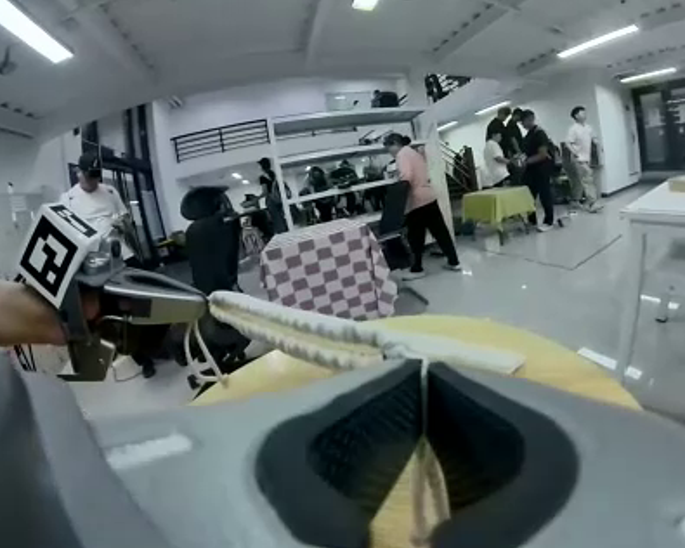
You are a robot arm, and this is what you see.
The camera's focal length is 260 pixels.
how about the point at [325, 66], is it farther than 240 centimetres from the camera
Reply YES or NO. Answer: YES.
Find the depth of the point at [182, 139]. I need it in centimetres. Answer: 658.7
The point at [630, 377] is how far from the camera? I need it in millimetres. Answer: 701
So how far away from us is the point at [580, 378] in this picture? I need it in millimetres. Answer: 224
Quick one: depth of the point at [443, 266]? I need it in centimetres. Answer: 274.7
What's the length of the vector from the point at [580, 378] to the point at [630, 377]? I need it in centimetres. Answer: 112.8
